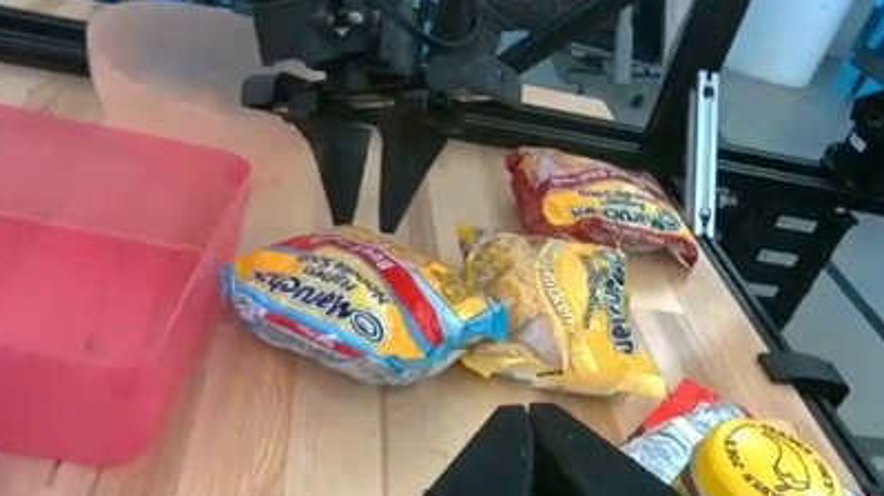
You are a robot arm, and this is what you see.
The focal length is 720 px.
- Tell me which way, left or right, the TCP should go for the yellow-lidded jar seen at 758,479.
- right
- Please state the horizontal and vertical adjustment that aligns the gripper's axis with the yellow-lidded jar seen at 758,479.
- 83mm right and 74mm down
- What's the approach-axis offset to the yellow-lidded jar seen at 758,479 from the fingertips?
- 103mm
